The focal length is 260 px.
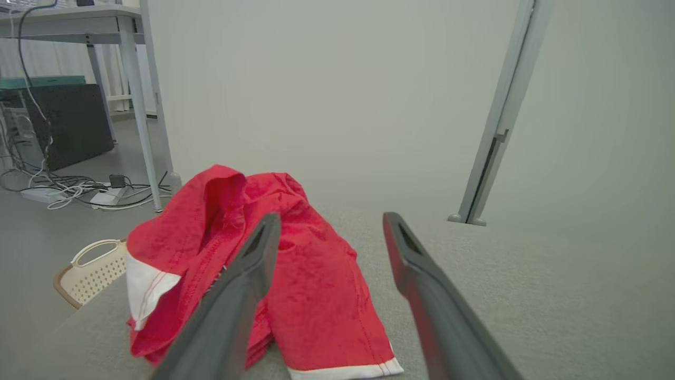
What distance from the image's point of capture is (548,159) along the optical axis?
677mm

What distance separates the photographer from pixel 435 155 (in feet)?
2.38

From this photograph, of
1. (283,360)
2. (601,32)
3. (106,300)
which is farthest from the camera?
(601,32)

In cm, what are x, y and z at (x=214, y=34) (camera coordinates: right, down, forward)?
(-33.9, -45.3, 68.2)

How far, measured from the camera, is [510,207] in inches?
29.38

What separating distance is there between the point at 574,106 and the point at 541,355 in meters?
0.68

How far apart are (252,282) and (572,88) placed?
85.1 cm

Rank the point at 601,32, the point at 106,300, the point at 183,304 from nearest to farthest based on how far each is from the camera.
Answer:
the point at 183,304
the point at 106,300
the point at 601,32

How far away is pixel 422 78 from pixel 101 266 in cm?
94.2

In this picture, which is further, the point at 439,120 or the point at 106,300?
the point at 439,120

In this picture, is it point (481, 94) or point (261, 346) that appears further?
point (481, 94)

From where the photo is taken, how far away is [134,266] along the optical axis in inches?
7.31

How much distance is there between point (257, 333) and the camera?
0.20 meters

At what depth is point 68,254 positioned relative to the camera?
812mm

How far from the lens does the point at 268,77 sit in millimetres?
709

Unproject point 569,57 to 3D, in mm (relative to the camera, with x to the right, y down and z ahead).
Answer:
(543, -342, 583)

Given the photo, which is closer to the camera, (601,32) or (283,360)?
(283,360)

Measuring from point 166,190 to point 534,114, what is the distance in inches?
56.54

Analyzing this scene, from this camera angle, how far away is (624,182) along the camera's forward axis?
25.84 inches

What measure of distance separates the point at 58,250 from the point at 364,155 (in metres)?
1.08

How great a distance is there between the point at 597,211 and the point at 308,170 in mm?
840

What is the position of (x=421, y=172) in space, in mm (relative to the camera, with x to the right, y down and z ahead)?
(239, -85, 752)

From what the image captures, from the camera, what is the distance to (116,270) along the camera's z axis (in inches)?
25.52
